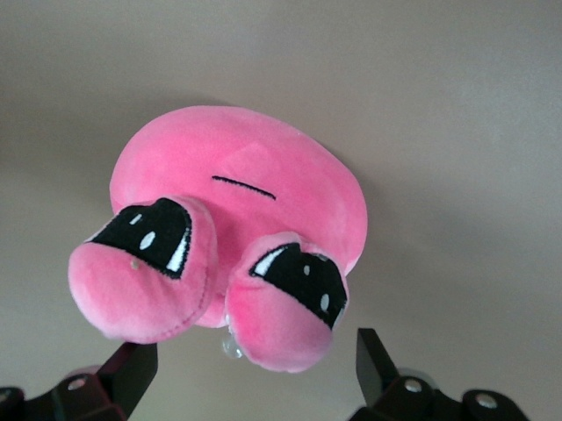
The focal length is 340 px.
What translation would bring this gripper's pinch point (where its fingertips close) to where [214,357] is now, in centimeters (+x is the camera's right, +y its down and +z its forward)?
(-7.0, 11.2, 23.4)

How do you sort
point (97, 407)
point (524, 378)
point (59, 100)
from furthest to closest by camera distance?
point (524, 378) > point (59, 100) > point (97, 407)

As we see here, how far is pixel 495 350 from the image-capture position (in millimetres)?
367

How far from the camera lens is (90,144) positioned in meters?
0.312

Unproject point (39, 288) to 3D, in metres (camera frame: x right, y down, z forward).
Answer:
(-0.273, 0.087, 0.378)

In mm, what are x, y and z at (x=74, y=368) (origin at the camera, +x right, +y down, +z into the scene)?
(-262, 197, 421)

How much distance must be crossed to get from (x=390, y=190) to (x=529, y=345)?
0.786 feet

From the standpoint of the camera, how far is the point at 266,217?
0.173 metres

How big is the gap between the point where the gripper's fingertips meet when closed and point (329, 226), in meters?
0.074

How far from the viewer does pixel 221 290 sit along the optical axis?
14.8cm

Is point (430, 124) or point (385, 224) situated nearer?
point (430, 124)

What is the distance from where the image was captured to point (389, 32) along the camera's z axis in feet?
0.858

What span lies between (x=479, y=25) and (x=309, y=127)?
0.149 metres

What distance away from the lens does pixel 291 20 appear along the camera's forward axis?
26.3 cm

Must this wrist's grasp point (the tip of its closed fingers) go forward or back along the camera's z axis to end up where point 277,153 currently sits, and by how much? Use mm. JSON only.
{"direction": "forward", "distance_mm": 31}

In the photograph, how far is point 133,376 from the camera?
12.6 centimetres

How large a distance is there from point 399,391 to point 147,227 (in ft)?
0.361

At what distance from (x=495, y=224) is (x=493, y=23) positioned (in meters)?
0.171

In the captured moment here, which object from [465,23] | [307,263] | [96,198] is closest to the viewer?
[307,263]

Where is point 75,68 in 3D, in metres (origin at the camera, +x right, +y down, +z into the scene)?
(-0.177, -0.123, 0.288)

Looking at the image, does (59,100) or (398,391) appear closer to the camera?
(398,391)

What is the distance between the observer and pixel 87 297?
0.125 m

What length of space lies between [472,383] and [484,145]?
0.910 feet

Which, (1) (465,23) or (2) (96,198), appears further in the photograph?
(2) (96,198)

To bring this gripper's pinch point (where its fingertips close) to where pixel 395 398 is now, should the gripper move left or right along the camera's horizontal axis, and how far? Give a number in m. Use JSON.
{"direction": "right", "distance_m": 0.044}

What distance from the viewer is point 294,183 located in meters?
0.191

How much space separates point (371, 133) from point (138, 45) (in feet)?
0.683
